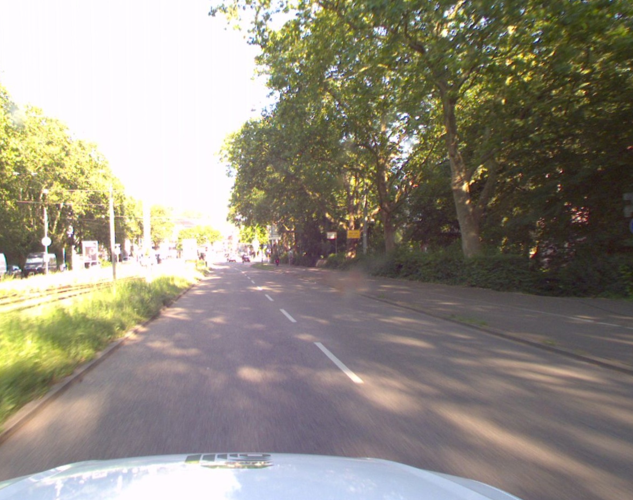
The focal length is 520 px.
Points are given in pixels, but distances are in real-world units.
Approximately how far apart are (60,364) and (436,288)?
685 inches

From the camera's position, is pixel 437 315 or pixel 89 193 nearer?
pixel 437 315

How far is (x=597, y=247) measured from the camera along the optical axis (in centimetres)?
1911

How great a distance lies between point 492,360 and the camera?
325 inches

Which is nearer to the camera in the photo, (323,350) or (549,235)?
(323,350)

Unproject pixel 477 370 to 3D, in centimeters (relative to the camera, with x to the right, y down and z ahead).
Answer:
(202, 157, 743)

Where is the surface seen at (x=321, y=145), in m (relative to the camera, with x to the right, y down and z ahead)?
(-0.04, -5.47, 28.32)

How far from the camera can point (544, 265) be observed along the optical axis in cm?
2601

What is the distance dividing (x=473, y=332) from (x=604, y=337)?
6.97ft

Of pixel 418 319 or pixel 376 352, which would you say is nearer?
pixel 376 352

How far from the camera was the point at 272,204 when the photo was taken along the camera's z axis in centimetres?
5850

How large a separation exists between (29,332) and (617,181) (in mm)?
18126

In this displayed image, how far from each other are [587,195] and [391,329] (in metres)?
10.4

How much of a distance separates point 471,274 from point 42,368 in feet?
62.7

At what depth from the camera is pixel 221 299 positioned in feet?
60.6

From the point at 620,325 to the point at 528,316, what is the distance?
192 centimetres

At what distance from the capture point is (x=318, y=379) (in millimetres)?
6527

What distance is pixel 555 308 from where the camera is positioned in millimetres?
14081

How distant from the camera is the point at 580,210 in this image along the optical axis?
2015cm

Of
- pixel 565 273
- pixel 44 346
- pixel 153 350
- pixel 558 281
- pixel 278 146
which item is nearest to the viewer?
pixel 44 346

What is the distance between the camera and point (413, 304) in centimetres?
1585

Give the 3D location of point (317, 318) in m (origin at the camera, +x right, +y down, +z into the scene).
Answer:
(-0.10, 1.64, 12.93)

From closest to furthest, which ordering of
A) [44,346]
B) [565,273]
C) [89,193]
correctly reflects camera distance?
[44,346] → [565,273] → [89,193]
